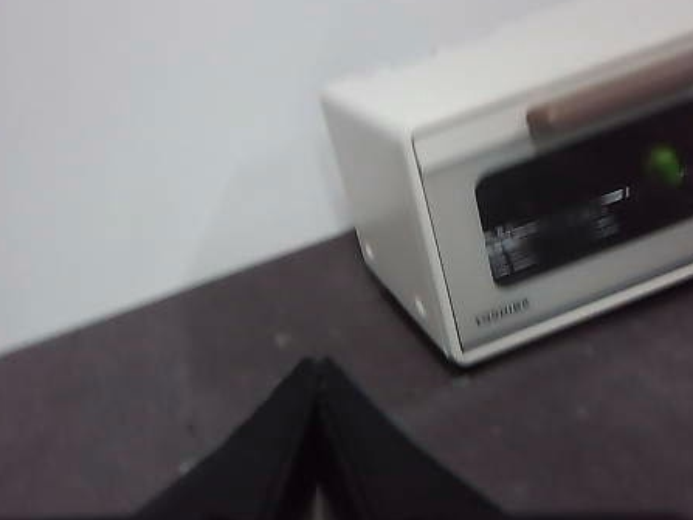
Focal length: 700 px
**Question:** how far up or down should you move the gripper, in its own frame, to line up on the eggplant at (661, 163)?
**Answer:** Down by 49 millimeters.

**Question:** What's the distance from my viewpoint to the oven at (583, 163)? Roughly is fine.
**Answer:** 466 millimeters.

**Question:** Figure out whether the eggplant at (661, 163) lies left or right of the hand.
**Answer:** Right.

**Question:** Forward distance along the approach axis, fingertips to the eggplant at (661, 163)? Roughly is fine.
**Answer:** 365 millimeters.

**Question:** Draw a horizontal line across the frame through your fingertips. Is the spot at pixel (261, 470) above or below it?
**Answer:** Below.

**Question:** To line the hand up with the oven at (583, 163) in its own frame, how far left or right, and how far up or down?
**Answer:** Right by 176 millimeters, down by 45 millimeters.

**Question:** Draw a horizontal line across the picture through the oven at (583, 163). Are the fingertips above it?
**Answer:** No.

